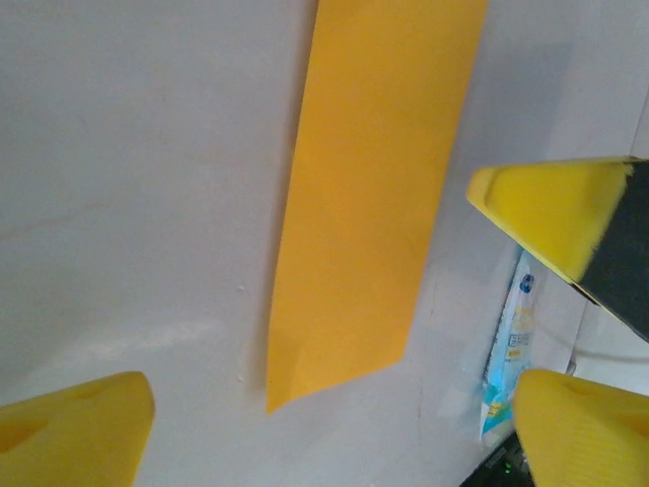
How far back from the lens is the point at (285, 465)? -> About 17.8 cm
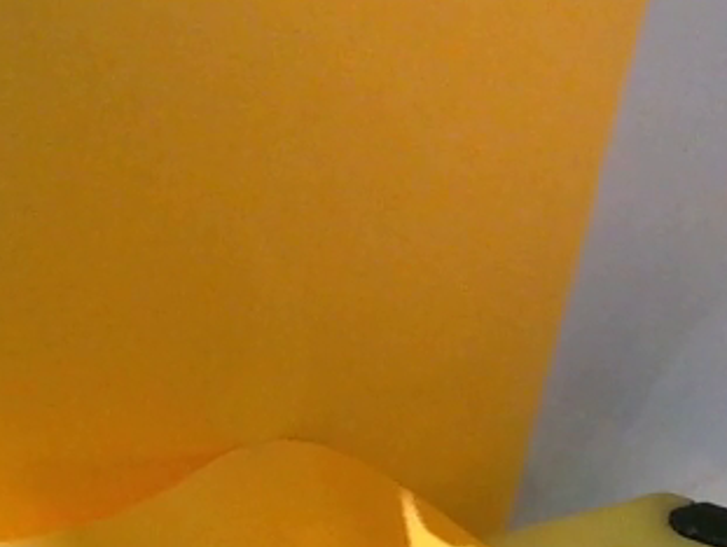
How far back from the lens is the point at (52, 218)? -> About 7.7 cm
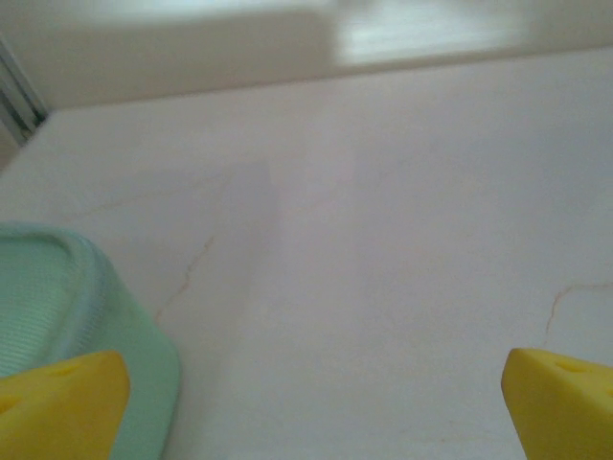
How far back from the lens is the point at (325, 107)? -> About 37.2 cm
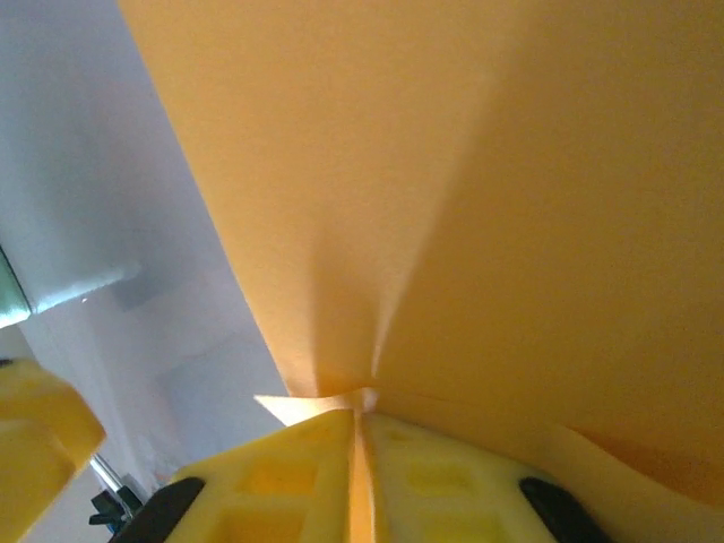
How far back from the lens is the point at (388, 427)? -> About 8.1 cm
